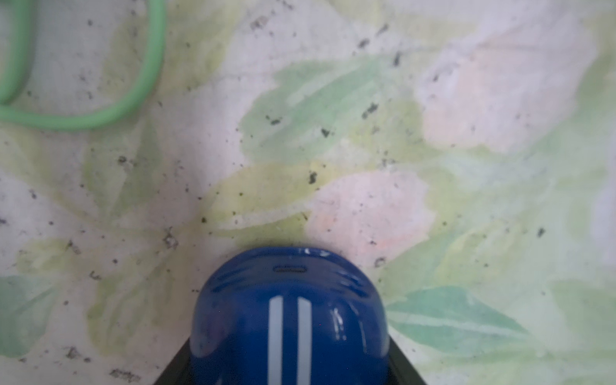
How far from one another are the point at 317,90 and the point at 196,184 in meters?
0.046

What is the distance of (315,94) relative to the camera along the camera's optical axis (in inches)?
2.92

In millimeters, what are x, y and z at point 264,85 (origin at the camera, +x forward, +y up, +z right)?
(73, 28, -12)

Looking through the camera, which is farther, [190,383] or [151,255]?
[151,255]

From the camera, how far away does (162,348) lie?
99 mm

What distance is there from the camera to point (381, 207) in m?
0.085

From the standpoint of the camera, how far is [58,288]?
0.091 metres

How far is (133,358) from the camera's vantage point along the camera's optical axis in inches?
3.96

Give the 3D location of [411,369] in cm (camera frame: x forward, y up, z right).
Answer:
(6.5, -4.1, 2.5)

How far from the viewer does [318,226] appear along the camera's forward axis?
8.6 cm

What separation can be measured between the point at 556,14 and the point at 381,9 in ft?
0.145

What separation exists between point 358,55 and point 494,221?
6.5 cm

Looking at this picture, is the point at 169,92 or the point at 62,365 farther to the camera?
the point at 62,365

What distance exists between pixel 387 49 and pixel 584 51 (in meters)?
0.051

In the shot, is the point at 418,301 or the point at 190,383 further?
the point at 418,301

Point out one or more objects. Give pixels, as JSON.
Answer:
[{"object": "port", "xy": [290, 269]}, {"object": "shaver", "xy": [290, 327]}]

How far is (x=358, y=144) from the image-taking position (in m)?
0.079

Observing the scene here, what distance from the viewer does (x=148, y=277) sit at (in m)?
0.090
